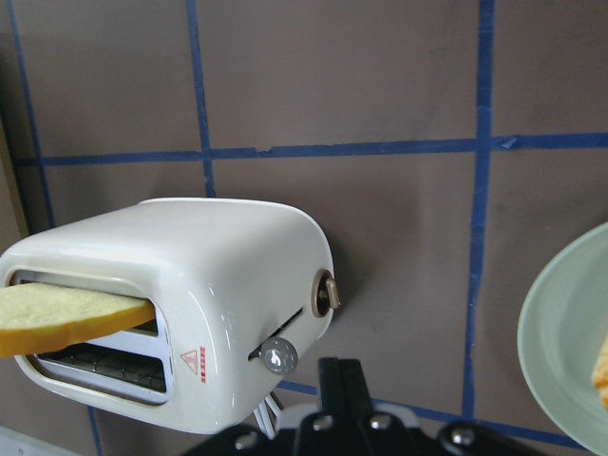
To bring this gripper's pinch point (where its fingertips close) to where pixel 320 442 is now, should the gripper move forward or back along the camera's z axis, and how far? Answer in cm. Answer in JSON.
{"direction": "back", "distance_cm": 5.5}

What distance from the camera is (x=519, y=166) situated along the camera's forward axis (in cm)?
31.5

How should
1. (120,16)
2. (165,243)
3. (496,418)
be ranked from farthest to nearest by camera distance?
(120,16) → (496,418) → (165,243)

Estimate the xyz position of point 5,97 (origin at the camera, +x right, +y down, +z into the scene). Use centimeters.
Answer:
(-36.0, -15.1, 51.5)

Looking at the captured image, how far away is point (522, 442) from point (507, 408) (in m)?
0.03

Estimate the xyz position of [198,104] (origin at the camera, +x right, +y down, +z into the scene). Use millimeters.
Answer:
(-104, -112, 410)

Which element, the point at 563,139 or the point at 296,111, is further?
the point at 296,111

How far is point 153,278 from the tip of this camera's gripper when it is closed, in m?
0.15

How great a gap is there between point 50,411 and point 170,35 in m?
0.58

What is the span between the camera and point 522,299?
1.106 ft

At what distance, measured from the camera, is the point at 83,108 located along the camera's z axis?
0.47 m

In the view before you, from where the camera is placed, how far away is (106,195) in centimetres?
48.9

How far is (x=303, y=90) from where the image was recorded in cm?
36.5

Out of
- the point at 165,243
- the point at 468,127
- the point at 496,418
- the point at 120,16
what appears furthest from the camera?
the point at 120,16

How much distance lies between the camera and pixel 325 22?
343 millimetres

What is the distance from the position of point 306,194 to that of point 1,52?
1.329ft

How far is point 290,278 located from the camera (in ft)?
1.05

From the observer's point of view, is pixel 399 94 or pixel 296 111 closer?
pixel 399 94

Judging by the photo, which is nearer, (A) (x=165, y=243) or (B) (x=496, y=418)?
(A) (x=165, y=243)

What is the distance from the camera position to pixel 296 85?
367 millimetres

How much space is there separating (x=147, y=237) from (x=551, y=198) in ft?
0.93

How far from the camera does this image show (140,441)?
582mm

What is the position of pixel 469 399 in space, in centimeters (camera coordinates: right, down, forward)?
(13.7, 15.0, 37.6)

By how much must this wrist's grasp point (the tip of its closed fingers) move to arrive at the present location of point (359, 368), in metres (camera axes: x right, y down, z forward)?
(0.006, -0.011, -0.009)

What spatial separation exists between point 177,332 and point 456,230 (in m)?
0.22

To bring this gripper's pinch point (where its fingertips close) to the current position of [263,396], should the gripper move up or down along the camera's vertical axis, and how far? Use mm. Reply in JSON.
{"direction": "down", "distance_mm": 57}

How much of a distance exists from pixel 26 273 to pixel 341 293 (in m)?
0.25
